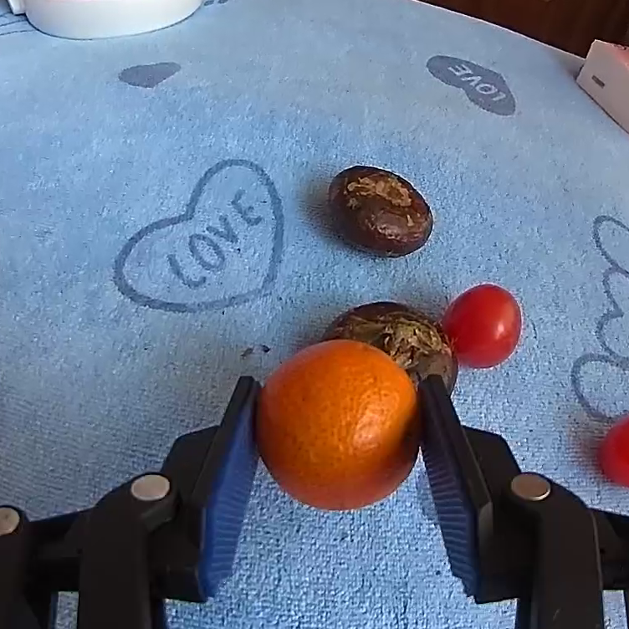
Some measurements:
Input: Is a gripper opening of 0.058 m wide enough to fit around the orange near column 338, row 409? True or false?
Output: true
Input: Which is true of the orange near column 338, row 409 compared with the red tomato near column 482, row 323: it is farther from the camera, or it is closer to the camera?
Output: closer
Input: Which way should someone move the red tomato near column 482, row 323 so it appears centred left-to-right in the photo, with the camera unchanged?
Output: left
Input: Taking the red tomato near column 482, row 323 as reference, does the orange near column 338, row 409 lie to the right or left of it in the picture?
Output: left
